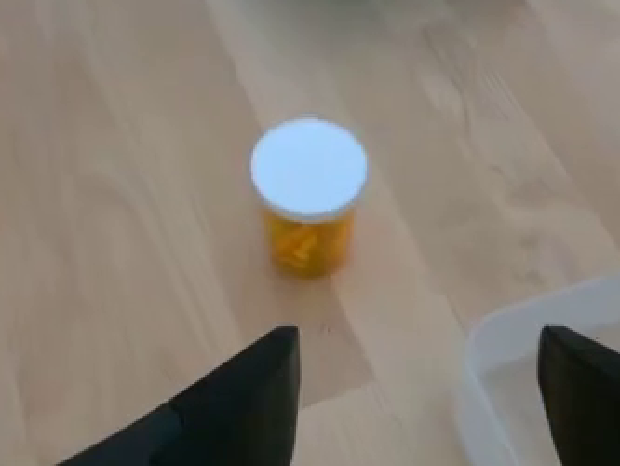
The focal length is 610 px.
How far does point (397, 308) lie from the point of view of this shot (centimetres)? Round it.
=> 27 centimeters
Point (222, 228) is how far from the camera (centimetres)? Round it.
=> 29 centimeters
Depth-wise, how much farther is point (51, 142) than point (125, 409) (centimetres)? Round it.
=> 6 centimeters
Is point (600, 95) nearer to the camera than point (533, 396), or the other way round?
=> point (533, 396)
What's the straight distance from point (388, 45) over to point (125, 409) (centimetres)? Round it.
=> 24 centimeters
